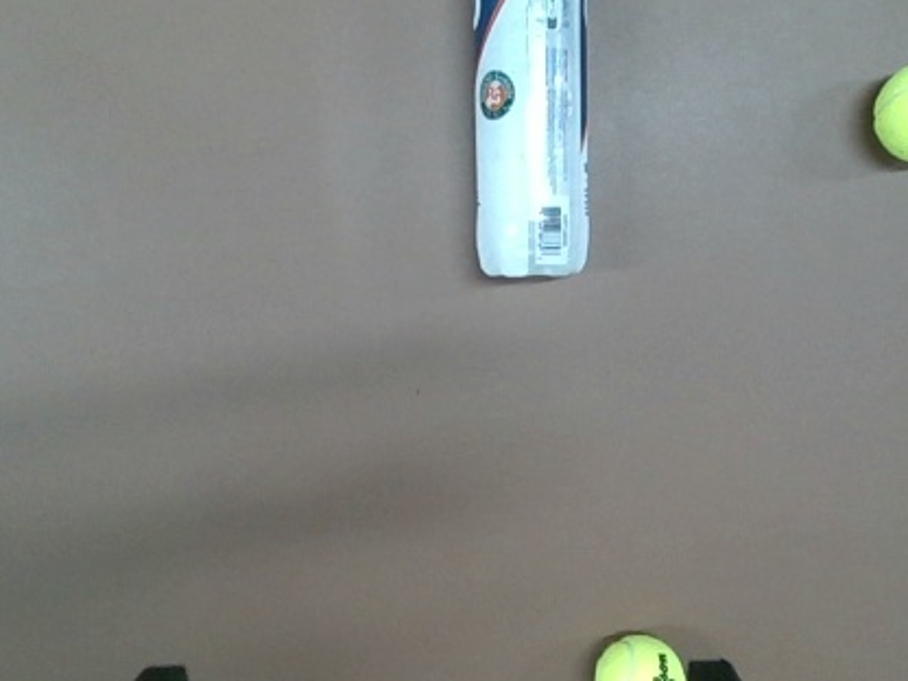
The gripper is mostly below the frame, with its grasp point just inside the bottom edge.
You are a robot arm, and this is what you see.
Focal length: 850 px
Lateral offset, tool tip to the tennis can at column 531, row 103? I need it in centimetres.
3.6 centimetres right
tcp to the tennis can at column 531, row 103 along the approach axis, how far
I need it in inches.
15.2 inches
